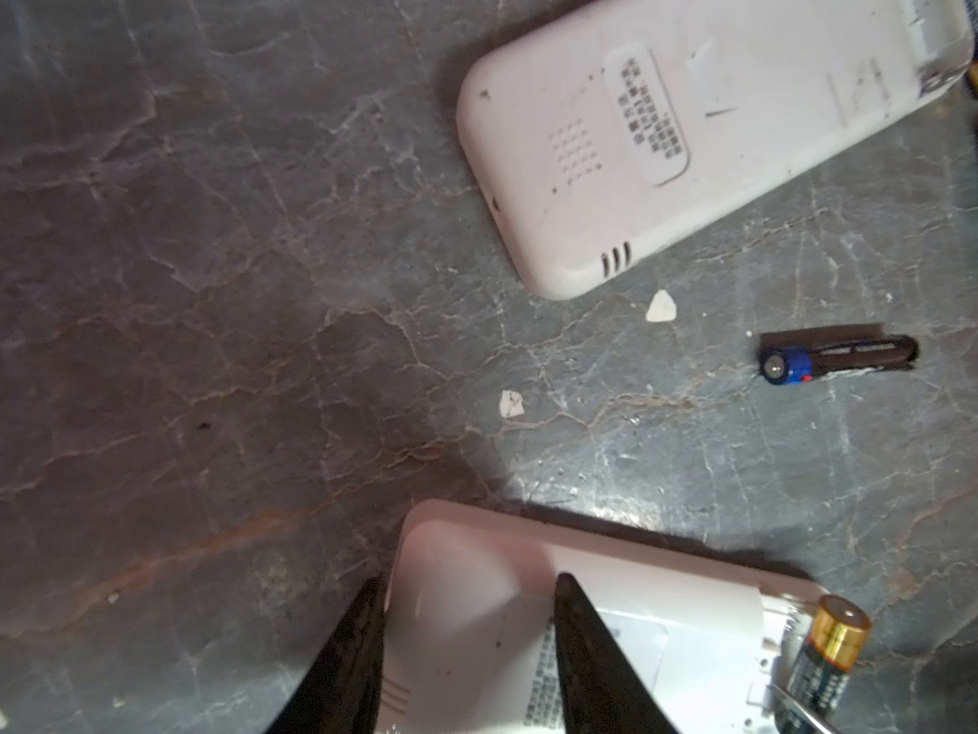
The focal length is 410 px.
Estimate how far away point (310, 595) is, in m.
0.106
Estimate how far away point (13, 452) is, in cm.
9.5
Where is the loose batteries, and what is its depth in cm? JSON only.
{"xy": [834, 359], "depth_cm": 11.1}
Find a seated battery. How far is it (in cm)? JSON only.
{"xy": [827, 654], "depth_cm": 10.7}
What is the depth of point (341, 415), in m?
0.104
